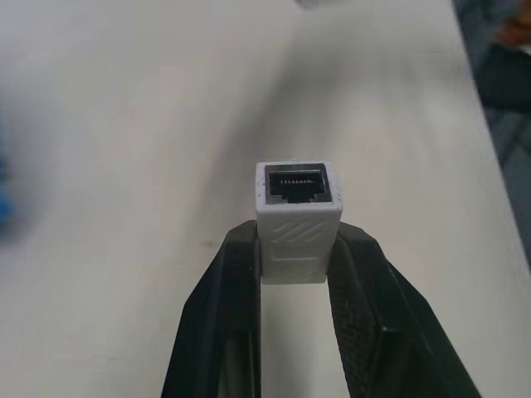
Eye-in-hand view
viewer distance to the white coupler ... 7.8cm
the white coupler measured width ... 2.0cm
